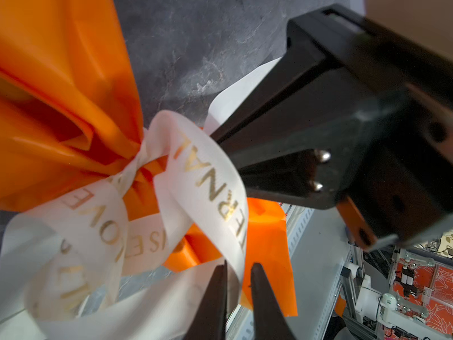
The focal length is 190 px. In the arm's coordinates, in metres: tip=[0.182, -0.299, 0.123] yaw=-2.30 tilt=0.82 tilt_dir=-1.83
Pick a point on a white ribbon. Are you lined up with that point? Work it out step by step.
White ribbon: at (108, 246)
Spot straight below the gripper: (149, 217)
Error right in the image ≈ -0.046 m
Error up in the image ≈ 0.022 m, ignoring height (the point only appears below the landing spot because of the viewpoint)
Image right, in the arm's axes = (cos(yaw), sin(yaw)) = (cos(-2.30), sin(-2.30)) = (-0.666, -0.746)
Image up, in the arm's axes = (-sin(yaw), cos(yaw)) = (0.746, -0.666)
Move = error right · image right + error up · image up = -0.046 · (-0.666, -0.746) + 0.022 · (0.746, -0.666) = (0.047, 0.020) m
Target = tip + move = (0.182, -0.299) + (0.047, 0.020) = (0.229, -0.279) m
Distance to move = √(0.047² + 0.020²) = 0.051 m
Lined up (within 0.02 m)? 0.051 ≥ 0.02, so no
